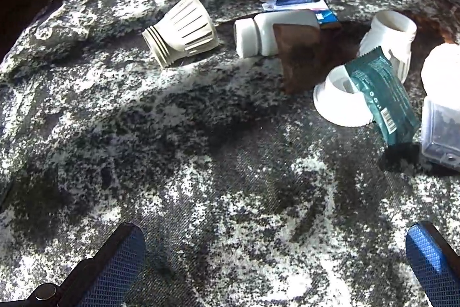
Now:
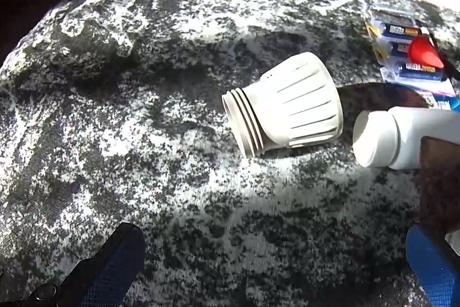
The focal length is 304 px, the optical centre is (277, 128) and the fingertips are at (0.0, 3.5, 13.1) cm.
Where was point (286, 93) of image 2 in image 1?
[175, 19]
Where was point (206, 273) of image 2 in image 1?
[141, 132]
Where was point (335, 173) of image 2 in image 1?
[223, 65]
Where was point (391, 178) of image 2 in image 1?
[266, 62]
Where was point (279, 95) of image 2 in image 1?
[172, 21]
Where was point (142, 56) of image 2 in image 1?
[95, 36]
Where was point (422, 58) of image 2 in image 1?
out of view
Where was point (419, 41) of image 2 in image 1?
out of view
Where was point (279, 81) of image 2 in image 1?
[172, 14]
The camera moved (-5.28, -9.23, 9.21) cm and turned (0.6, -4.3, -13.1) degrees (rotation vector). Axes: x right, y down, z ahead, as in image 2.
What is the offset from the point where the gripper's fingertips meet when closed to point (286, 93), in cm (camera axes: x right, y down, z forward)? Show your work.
In image 1: (175, 19)
Lens distortion: too large to triangulate
Depth ≈ 16.2 cm
Right of the camera = (x - centre x) × depth / focal length = (286 - 277) × 16.2 / 304 = 0.5 cm
Down from the camera = (y - centre y) × depth / focal length = (93 - 128) × 16.2 / 304 = -1.9 cm
Offset = (right, down, depth) - fingertips = (0.5, -1.9, 16.2) - (0.0, 3.5, 13.1) = (0.5, -5.4, 3.1) cm
Would closing now pinch that exact spot? no
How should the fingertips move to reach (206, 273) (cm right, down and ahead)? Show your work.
In image 1: (141, 132)
Lens distortion: too large to triangulate
Depth ≈ 14.1 cm
Right of the camera ≈ -3.7 cm
Down from the camera ≈ 7.5 cm
Offset = (right, down, depth) - fingertips = (-3.7, 7.5, 14.1) - (0.0, 3.5, 13.1) = (-3.7, 4.0, 1.0) cm
Would closing now pinch that exact spot? no
